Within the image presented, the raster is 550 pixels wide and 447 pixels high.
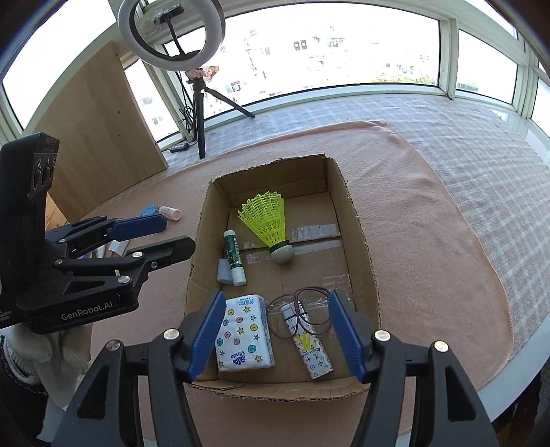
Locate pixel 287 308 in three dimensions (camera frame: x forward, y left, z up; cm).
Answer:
(20.9, -1.2, -7.2)

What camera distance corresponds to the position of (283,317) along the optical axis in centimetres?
21.9

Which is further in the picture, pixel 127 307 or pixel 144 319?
pixel 144 319

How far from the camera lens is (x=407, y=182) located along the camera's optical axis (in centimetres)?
27.9

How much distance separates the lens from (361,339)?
0.071 metres

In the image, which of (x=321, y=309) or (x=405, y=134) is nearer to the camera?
(x=321, y=309)

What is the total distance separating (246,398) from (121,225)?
6.98 inches

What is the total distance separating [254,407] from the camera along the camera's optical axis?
0.173m

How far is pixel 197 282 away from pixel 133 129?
454 mm

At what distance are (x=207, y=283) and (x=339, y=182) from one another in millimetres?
194

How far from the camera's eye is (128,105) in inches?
13.47

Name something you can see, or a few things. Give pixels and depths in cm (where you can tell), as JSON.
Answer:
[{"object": "open cardboard box", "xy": [363, 247], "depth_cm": 18.0}, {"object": "rubber band", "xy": [299, 295]}, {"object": "tissue pack", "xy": [244, 339], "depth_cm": 18.5}, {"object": "patterned lighter", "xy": [311, 351], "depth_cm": 18.0}, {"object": "green tube", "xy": [234, 258], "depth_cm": 25.2}, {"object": "tripod", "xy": [199, 113], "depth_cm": 40.4}]

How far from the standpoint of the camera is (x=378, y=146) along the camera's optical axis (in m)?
0.339

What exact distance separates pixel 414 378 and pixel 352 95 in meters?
0.668

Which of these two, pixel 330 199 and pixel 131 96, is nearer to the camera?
pixel 330 199

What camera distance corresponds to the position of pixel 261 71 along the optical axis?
0.459m

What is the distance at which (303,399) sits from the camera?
0.396 ft

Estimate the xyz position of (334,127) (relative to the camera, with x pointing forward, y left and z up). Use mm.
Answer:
(394, -123, 235)
